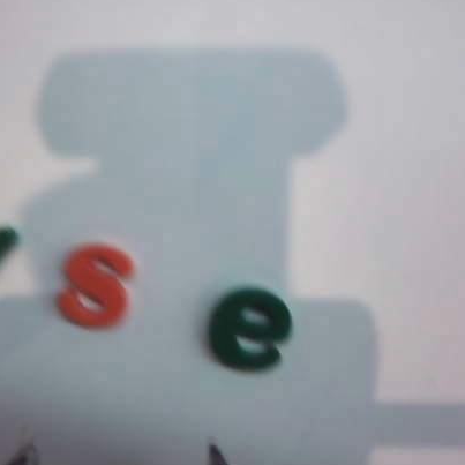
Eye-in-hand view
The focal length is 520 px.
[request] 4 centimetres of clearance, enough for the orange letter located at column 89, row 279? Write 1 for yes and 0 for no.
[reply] 1
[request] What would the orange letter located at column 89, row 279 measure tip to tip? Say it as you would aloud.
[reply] two centimetres
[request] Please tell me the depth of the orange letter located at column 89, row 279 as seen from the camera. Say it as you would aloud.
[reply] fifteen centimetres
